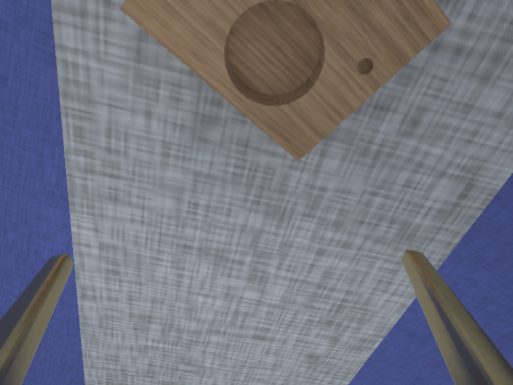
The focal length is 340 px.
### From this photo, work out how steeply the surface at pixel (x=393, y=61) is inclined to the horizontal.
0°.

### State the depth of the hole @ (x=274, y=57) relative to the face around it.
0.6 inches.

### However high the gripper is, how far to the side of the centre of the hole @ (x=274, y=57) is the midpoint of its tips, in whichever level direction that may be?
1.5 inches.

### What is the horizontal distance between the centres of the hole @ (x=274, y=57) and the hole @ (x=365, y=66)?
1.4 inches.

